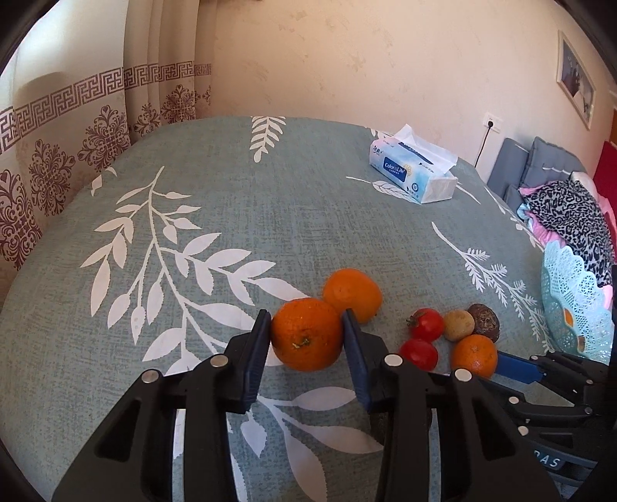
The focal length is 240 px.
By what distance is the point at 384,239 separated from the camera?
0.768 ft

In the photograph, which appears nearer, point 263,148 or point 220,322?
point 220,322

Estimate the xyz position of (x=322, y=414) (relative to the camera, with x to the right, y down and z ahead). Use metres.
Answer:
(0.010, 0.093, 0.117)

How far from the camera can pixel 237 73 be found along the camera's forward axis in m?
0.747

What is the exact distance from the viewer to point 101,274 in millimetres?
147

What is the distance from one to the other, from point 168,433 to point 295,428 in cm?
8.0

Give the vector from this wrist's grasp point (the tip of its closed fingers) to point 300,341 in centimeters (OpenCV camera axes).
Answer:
(-0.2, 0.4, -2.8)

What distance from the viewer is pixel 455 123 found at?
959 millimetres

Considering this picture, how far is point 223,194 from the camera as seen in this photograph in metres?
0.250

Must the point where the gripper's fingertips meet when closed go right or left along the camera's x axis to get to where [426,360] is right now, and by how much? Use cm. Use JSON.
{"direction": "right", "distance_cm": 7.7}

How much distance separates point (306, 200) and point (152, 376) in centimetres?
22.9

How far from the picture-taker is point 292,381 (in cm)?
13.0

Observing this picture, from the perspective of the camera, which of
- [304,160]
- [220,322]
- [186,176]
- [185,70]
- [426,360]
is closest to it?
[426,360]

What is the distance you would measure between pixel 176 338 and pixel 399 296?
17.5 centimetres

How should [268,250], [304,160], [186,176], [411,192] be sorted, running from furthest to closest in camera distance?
[304,160] → [411,192] → [186,176] → [268,250]

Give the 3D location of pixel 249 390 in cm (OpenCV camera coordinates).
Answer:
(-1.9, 4.6, 6.9)

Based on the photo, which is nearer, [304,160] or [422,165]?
[422,165]

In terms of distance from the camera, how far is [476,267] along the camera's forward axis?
0.739 ft

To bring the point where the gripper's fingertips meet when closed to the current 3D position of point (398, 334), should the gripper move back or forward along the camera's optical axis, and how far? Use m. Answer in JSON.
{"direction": "forward", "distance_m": 0.032}

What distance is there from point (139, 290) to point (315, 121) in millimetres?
419

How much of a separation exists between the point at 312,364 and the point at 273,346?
0.070ft

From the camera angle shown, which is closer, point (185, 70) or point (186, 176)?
point (186, 176)

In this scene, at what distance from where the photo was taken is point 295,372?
135 mm

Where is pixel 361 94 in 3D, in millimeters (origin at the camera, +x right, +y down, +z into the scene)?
(249, -718, 866)

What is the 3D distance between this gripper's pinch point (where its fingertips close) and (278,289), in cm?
5.1

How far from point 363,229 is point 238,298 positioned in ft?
0.468

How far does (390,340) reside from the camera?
0.158m
